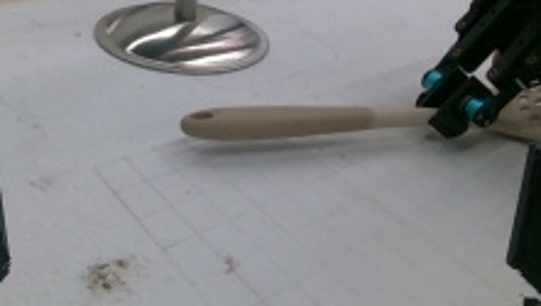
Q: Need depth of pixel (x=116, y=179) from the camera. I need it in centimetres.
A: ~28.4 centimetres
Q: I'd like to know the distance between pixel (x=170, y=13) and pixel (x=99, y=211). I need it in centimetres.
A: ~25.9 centimetres
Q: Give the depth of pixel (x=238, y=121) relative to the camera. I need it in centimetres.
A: ~31.3 centimetres
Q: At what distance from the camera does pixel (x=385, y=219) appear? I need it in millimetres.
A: ~296 millimetres
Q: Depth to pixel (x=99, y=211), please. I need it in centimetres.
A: ~26.1 centimetres
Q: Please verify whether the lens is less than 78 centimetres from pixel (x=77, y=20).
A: Yep
